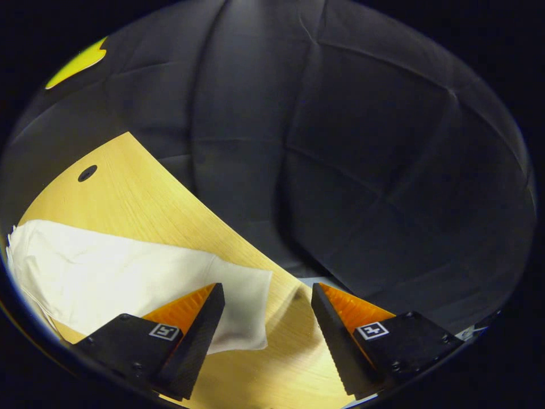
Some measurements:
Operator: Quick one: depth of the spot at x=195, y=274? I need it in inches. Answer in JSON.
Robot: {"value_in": 5.5}
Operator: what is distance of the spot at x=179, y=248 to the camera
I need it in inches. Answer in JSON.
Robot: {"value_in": 6.2}
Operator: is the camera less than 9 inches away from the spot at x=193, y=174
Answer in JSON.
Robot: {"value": false}
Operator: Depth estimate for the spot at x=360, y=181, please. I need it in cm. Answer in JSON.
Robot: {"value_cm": 36.8}
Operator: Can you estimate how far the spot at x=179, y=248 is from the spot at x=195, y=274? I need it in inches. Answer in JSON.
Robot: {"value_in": 1.4}
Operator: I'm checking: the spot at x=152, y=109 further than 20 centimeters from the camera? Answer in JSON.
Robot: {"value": true}
